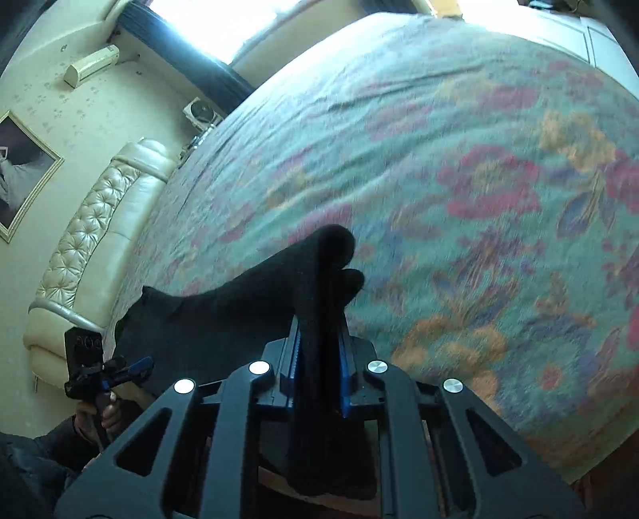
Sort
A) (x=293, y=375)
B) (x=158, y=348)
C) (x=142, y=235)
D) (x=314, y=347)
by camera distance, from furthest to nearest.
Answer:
1. (x=142, y=235)
2. (x=158, y=348)
3. (x=314, y=347)
4. (x=293, y=375)

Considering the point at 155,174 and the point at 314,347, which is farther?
the point at 155,174

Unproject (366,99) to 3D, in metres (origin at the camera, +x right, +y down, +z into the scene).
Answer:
(0.072, -0.253, 0.322)

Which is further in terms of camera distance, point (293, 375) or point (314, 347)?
point (314, 347)

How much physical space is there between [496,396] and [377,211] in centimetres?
17.0

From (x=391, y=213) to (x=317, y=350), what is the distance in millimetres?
140

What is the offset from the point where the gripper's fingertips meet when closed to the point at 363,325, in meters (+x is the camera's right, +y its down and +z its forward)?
(0.029, 0.009, 0.036)

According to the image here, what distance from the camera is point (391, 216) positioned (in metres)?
0.195

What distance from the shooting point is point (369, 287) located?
177mm

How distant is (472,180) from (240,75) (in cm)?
333.2

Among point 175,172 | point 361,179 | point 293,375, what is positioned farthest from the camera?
point 175,172

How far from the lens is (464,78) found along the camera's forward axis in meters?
0.215

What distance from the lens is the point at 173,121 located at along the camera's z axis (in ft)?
7.134

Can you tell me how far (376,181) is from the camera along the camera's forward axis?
8.87 inches

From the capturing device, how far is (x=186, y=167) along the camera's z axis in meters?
1.287

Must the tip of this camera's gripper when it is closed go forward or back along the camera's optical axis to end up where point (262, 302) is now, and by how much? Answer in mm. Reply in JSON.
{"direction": "forward", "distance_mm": 78}

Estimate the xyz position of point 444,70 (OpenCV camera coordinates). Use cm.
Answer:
(18.2, -27.8, 24.6)

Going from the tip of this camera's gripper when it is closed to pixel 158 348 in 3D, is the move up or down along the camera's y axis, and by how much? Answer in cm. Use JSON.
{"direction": "down", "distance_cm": 10.0}

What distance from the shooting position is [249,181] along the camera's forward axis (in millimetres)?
412

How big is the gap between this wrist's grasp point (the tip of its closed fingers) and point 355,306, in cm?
5.3

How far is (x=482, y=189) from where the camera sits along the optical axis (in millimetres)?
151

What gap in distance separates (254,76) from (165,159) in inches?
66.78

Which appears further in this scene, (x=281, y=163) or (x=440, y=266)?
(x=281, y=163)

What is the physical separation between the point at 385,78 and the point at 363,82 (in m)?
0.055

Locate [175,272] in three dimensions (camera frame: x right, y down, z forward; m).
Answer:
(-0.309, 0.026, 0.454)

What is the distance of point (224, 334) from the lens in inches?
9.08

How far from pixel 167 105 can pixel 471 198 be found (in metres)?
3.384
